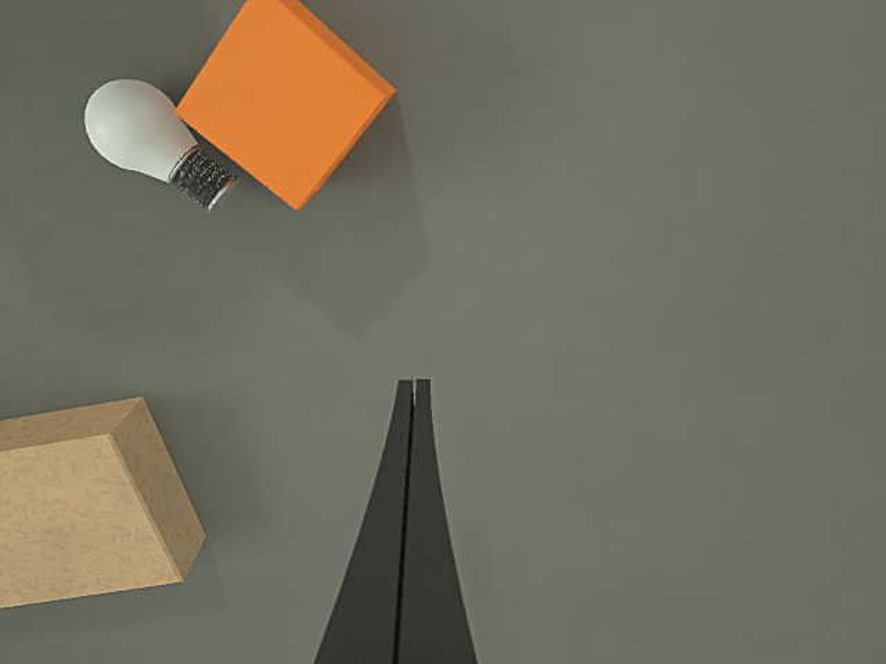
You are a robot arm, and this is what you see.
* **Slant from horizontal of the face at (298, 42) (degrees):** 0
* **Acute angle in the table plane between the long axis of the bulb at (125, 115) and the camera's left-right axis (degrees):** 41
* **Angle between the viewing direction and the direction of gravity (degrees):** 24
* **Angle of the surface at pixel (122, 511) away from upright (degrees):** 90
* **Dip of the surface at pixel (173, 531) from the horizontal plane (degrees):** 90
